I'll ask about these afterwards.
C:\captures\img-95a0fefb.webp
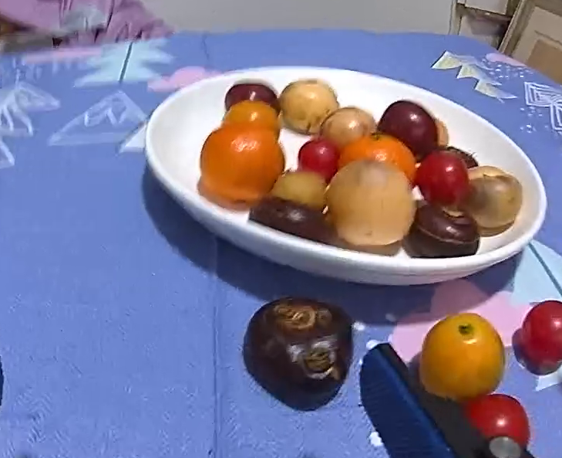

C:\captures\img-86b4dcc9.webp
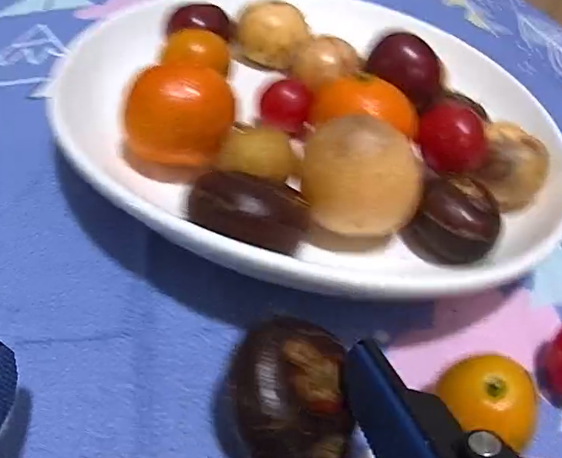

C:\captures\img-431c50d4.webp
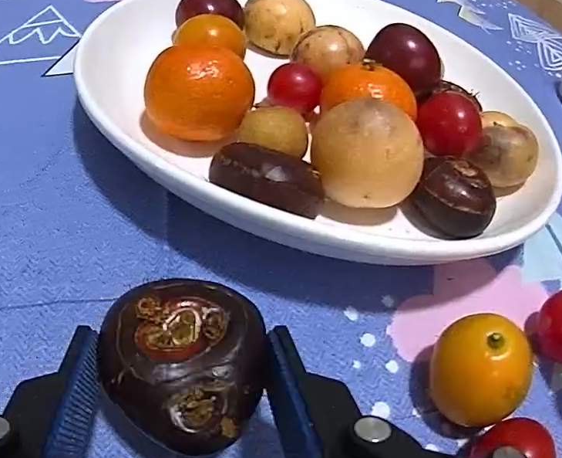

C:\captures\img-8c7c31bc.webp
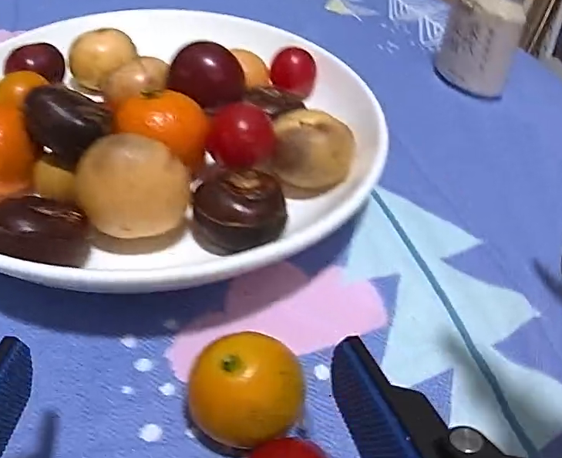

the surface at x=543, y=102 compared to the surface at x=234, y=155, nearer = the surface at x=234, y=155
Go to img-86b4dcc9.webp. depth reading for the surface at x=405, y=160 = 15.3 centimetres
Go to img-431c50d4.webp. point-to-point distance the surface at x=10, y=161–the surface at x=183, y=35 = 10.4 centimetres
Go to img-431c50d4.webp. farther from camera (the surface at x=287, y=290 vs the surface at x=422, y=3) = the surface at x=422, y=3
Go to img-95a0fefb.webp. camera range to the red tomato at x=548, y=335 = 19.2 centimetres
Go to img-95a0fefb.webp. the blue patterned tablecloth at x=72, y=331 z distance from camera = 19.2 centimetres
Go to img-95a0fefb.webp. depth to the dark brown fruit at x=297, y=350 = 17.5 centimetres
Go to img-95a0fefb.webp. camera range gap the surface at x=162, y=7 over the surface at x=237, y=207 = 98.7 centimetres
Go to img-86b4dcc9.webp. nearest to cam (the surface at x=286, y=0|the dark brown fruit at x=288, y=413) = the dark brown fruit at x=288, y=413
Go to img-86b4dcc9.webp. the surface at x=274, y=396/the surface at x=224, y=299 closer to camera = the surface at x=274, y=396
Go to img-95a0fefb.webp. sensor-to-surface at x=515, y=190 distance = 25.0 centimetres
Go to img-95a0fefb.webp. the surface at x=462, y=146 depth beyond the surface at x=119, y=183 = 5.8 centimetres
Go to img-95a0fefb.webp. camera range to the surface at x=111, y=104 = 38.6 centimetres
